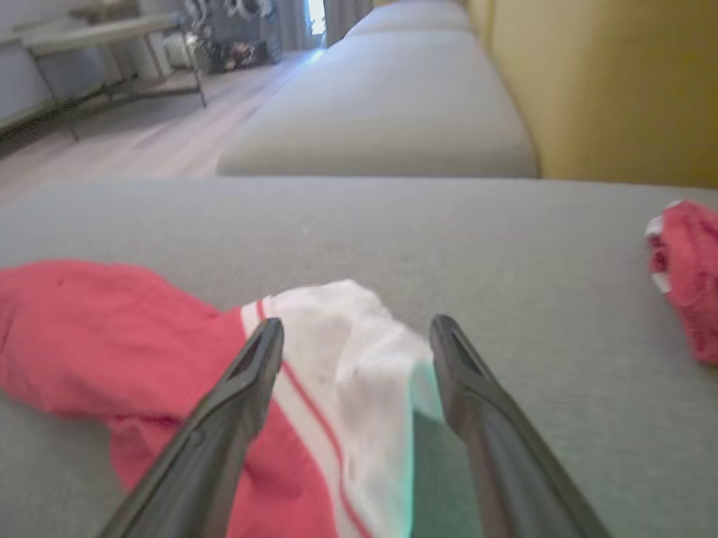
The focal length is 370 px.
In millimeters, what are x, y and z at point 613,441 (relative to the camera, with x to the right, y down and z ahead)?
(128, 87, 178)

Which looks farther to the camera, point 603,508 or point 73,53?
point 73,53

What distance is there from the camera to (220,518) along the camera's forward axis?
0.206 feet

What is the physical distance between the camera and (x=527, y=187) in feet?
1.28

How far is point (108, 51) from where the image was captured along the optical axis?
8.117 feet

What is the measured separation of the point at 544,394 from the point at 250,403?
179mm

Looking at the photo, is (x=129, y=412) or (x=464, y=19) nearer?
(x=129, y=412)

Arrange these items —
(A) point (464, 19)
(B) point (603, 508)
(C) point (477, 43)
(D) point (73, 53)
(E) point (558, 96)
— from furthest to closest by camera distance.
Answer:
(D) point (73, 53)
(A) point (464, 19)
(C) point (477, 43)
(E) point (558, 96)
(B) point (603, 508)

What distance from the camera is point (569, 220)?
12.99 inches

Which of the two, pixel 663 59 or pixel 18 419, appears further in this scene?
pixel 663 59

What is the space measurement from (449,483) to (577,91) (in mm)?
544

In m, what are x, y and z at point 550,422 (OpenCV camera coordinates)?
(0.101, 0.081, 0.188)

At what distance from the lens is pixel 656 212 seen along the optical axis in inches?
13.33

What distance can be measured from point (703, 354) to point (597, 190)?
22.9 centimetres

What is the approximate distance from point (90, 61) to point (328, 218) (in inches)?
114.22

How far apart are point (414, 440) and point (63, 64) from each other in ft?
9.69

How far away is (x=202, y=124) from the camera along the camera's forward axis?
6.497ft

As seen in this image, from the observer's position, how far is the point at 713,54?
0.41m

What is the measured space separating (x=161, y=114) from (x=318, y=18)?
6.239ft

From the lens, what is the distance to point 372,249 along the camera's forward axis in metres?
0.31

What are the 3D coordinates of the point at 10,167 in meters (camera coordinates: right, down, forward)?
(-1.723, -0.506, 1.768)

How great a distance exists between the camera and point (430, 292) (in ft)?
0.87

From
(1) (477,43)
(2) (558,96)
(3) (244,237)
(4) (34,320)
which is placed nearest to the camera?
(4) (34,320)
